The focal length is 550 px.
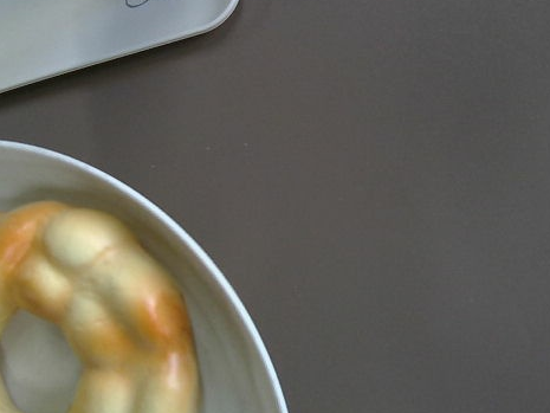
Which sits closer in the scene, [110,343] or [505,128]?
[110,343]

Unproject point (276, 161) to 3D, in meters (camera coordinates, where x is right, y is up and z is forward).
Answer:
(0.001, 0.029, 0.357)

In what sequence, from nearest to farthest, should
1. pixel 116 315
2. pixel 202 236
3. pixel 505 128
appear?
pixel 116 315 → pixel 505 128 → pixel 202 236

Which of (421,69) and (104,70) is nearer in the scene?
(421,69)

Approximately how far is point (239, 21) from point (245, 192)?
4.51 inches

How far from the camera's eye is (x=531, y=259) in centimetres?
32.2

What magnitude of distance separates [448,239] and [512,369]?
0.267 feet

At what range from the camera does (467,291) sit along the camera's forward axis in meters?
0.330

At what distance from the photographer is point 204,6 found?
366 millimetres

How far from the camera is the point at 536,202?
0.321 metres

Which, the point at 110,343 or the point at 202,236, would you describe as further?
the point at 202,236

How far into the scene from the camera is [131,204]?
18.0 cm

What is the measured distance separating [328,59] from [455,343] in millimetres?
190

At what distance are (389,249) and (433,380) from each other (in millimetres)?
81

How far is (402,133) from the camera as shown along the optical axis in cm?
33.9

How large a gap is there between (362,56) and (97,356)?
0.805 feet

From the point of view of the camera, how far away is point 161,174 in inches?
14.81

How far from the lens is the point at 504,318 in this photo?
32.6 centimetres

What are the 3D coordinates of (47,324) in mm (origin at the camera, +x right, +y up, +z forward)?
(-87, -45, 206)

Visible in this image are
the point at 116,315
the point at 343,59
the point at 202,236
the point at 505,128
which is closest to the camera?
the point at 116,315

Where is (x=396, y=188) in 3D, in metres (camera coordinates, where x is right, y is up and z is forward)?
(0.074, 0.011, 0.340)

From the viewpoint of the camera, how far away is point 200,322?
0.188 metres

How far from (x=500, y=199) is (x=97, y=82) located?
0.281 meters
